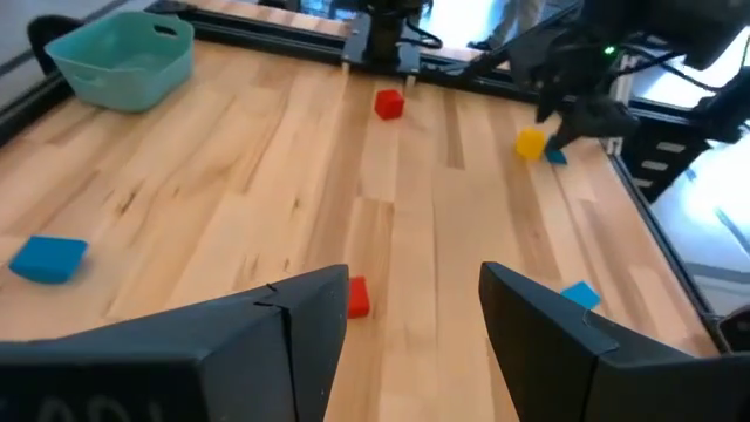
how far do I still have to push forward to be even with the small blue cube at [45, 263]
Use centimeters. Close to 15.7 cm.
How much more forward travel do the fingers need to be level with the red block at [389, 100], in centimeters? 44.9 cm or so.
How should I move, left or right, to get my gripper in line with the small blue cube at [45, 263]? Left, no doubt.
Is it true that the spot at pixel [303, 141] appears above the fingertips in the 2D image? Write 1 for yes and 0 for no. 1.
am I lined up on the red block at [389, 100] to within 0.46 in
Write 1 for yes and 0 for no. 0
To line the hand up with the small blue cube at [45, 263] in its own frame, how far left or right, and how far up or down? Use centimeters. Move 26.3 cm left and 7.6 cm down.
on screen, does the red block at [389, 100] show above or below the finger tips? The red block at [389, 100] appears above the finger tips in the picture.
